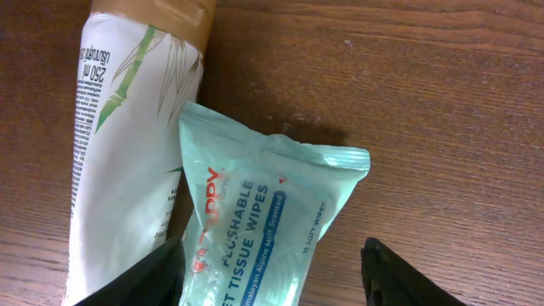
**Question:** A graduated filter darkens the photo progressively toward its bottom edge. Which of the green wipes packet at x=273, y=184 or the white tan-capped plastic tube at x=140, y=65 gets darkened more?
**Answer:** The green wipes packet.

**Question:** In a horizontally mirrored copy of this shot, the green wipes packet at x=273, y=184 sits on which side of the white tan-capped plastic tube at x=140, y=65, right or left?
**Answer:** Left.

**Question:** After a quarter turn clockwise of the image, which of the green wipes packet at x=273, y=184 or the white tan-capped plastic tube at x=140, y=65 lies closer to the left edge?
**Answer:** The green wipes packet.

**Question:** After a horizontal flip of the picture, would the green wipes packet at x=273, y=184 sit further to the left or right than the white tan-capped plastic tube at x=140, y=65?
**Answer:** Left.

